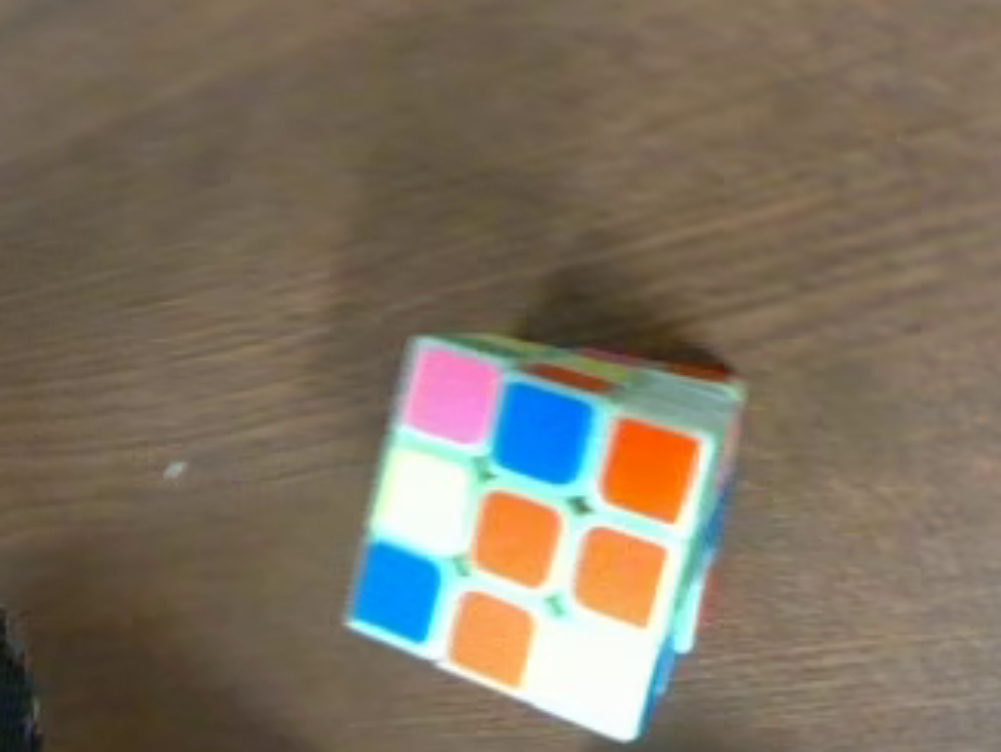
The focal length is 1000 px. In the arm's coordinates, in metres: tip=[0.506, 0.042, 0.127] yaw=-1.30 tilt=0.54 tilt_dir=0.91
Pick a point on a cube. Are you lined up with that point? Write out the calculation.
Cube: at (543, 531)
Where the gripper would land: (673, 511)
Gap right in the image ≈ -0.023 m
Gap up in the image ≈ -0.005 m
Image right, in the arm's axes = (cos(yaw), sin(yaw)) = (cos(-1.30), sin(-1.30)) = (0.267, -0.964)
Image up, in the arm's axes = (-sin(yaw), cos(yaw)) = (0.964, 0.267)
Move = gap right × image right + gap up × image up = -0.023 × (0.267, -0.964) + (-0.005) × (0.964, 0.267) = (-0.011, 0.021) m
Target = tip + move = (0.506, 0.042) + (-0.011, 0.021) = (0.495, 0.063) m
Length of the move = √((-0.011)² + 0.021²) = 0.024 m
Lined up (within 0.02 m)? 0.024 ≥ 0.02, so no
